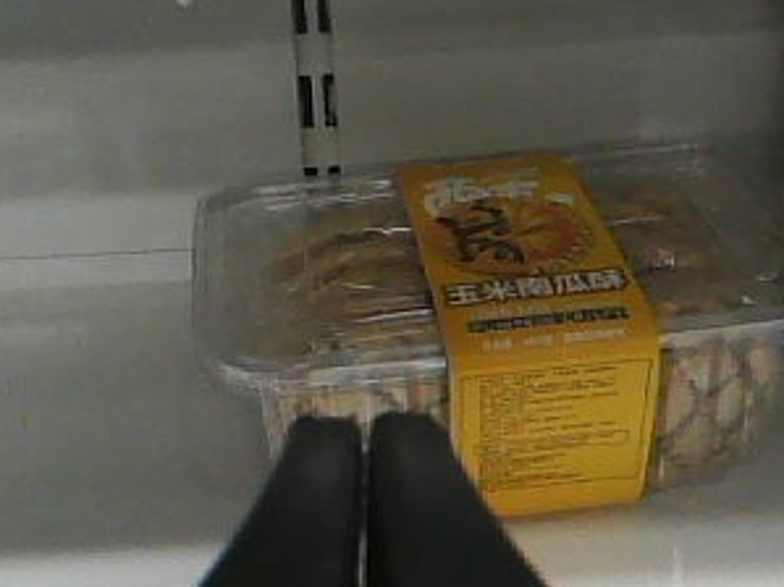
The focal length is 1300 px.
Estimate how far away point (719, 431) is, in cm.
47.7
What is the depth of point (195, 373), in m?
0.592
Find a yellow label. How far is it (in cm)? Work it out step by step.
Position in the image: (546, 318)
Edges: (446, 348), (649, 304)
Size in the image = sqrt((649 - 446)^2 + (348 - 304)^2) = 208 px
Physical size: about 7.2 cm
Depth = focal length * physical size / size in the image = 1300 * 7.2 / 208 = 45.0 cm
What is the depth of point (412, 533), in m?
0.093
